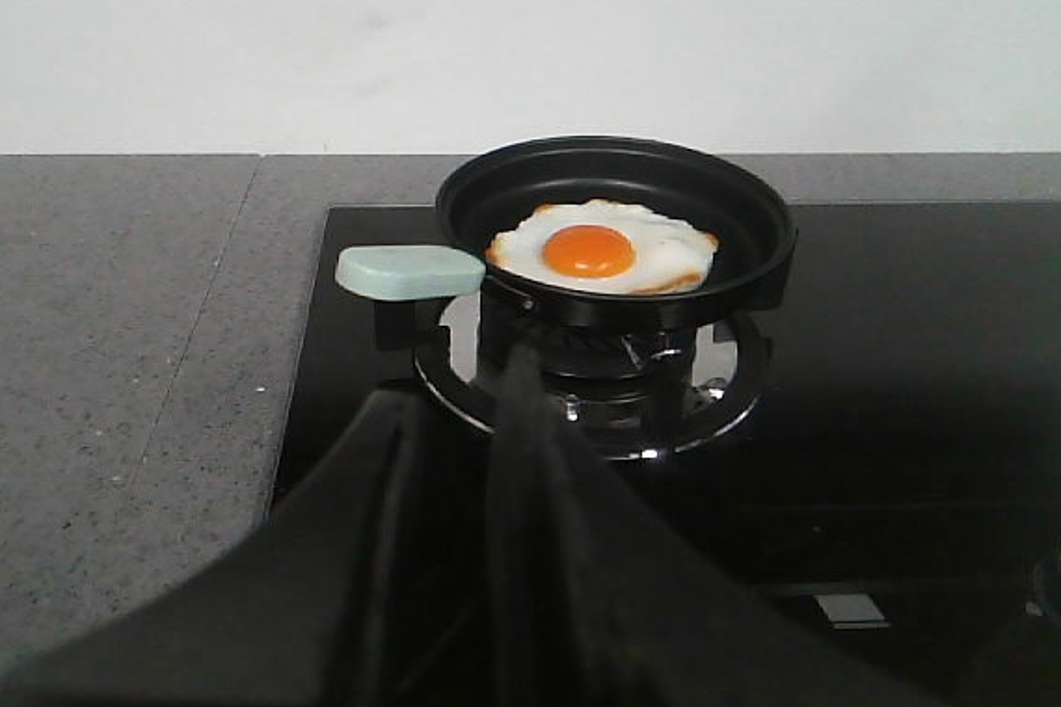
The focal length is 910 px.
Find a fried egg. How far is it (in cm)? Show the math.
Position in the image: (602, 250)
Edges: (508, 230), (710, 264)
Size in pixels = √((710 - 508)² + (264 - 230)²) = 205 px
Actual size ≈ 9.7 cm
Distance from the camera = focal length · actual size / size in pixels = 910 · 9.7 / 205 = 43.1 cm
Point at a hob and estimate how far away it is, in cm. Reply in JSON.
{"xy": [378, 456], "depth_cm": 10.5}
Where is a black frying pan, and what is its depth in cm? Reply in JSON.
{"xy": [751, 240], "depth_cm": 43.5}
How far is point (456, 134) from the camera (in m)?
0.703
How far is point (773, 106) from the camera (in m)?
0.709
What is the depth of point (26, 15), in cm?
63.3
